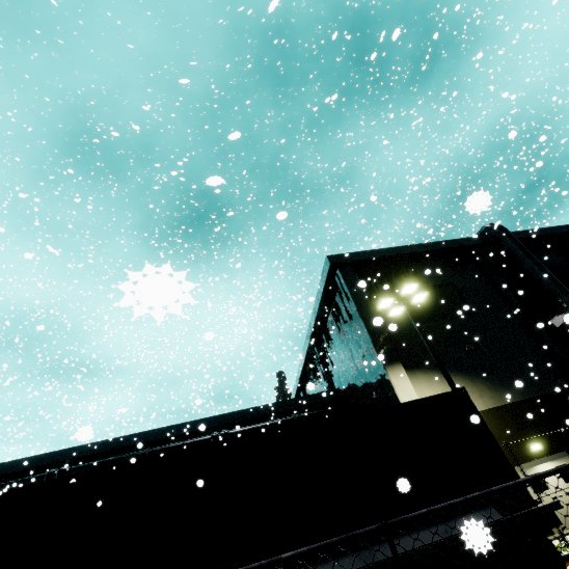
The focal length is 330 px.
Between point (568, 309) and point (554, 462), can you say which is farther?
point (568, 309)

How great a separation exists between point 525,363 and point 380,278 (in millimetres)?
9116

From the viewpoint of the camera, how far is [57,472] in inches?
814

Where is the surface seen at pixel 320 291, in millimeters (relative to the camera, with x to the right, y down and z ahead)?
(2544, 487, 23454)

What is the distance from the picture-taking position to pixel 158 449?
22.0 m

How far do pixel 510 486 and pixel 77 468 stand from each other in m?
25.6

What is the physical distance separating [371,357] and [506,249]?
12773 mm

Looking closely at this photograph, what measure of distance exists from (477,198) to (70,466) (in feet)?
92.3

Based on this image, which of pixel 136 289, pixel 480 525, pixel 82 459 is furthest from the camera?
pixel 82 459

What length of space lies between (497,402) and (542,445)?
2397 mm

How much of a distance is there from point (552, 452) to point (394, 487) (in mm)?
13675

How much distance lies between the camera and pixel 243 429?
76.0 feet

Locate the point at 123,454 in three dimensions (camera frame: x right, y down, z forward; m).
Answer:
(-10.88, 11.47, 22.57)

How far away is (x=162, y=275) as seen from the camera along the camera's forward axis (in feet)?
2.72

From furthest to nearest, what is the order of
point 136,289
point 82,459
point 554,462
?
1. point 82,459
2. point 554,462
3. point 136,289

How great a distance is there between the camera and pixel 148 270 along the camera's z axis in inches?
32.6

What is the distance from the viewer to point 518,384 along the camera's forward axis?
7186 mm

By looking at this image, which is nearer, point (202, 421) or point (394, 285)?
point (394, 285)

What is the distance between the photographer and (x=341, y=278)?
69.2ft

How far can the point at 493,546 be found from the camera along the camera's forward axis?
653 centimetres

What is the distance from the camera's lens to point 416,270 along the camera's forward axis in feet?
73.7

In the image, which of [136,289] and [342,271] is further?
[342,271]

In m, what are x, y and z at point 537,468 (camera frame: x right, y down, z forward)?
(11.44, 8.33, 15.17)
